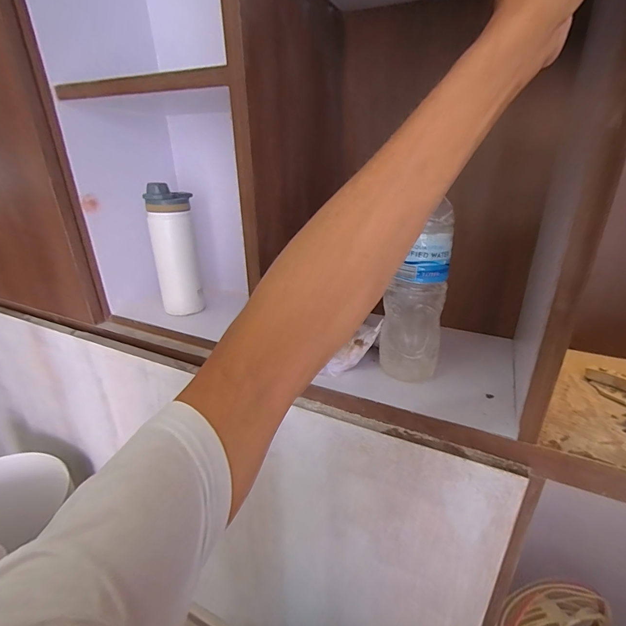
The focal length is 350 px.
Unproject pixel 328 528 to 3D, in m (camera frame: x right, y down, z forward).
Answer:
(0.025, 0.320, 0.520)

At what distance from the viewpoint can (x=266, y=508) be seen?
58.4cm

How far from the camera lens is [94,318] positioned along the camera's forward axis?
0.68 meters

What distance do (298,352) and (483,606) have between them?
0.47 meters

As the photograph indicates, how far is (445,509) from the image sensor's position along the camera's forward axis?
399mm

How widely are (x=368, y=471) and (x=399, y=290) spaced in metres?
0.23

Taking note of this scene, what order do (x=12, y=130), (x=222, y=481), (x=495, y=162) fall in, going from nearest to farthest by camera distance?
1. (x=222, y=481)
2. (x=495, y=162)
3. (x=12, y=130)

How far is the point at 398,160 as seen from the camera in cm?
20.9

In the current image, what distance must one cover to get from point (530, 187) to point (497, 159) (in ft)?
0.20

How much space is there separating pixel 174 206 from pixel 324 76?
0.32m

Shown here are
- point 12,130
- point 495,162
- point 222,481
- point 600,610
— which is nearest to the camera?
point 222,481

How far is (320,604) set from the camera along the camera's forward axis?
1.984 feet

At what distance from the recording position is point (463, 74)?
199mm

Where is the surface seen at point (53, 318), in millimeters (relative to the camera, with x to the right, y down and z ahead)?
(-510, 11, 730)

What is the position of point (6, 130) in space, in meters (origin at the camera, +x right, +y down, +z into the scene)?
(-0.598, -0.358, 0.735)

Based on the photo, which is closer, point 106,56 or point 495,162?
point 495,162

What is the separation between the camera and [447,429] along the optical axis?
1.269ft

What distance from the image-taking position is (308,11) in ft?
1.42

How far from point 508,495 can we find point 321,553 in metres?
0.33

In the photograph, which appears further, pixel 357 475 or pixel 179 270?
pixel 179 270

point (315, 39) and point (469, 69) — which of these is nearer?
point (469, 69)

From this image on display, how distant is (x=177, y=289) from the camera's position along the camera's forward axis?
0.67 meters

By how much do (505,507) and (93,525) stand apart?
0.38 metres
